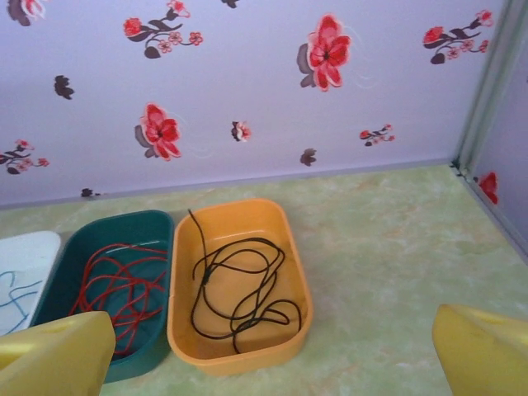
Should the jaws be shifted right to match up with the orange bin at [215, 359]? No.
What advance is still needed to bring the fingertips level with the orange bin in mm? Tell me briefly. 156 millimetres forward.
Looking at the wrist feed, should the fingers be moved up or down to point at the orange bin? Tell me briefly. I'd say down.
